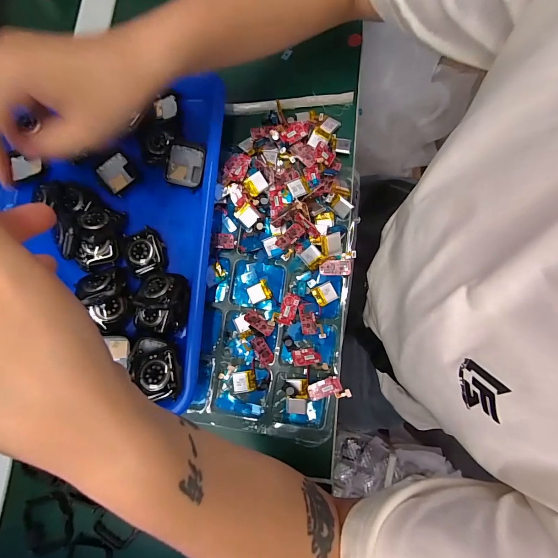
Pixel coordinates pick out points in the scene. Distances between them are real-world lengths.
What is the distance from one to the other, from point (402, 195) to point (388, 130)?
15.34 inches

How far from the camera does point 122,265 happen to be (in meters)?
0.294

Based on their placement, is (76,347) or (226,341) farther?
(226,341)

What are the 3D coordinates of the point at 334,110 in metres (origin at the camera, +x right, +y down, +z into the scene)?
(0.060, -0.182, 0.341)

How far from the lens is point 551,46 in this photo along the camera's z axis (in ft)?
0.588

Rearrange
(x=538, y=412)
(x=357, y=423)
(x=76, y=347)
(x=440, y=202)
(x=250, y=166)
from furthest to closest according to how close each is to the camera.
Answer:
1. (x=357, y=423)
2. (x=250, y=166)
3. (x=440, y=202)
4. (x=538, y=412)
5. (x=76, y=347)

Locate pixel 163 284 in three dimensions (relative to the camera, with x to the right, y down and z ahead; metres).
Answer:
(-0.101, 0.005, 0.275)

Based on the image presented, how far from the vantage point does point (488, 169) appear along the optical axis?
0.685 feet

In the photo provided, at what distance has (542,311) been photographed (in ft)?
0.553

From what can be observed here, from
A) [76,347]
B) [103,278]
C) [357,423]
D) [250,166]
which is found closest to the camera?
[76,347]

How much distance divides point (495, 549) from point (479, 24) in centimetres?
31.5

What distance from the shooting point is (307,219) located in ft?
0.968

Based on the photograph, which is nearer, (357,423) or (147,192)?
(147,192)

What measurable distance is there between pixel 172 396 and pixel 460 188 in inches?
10.68

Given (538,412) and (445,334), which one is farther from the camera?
(445,334)

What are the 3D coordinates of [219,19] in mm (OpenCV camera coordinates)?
(-43, -190, 231)

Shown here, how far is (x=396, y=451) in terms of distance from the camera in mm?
776

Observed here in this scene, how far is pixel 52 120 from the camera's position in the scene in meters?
0.206

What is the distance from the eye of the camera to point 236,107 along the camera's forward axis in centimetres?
33.3

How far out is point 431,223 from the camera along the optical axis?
266 mm

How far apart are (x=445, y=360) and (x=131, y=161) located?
0.323 metres

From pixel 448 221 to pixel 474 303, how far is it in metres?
0.075

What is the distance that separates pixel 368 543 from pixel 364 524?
0.036 feet
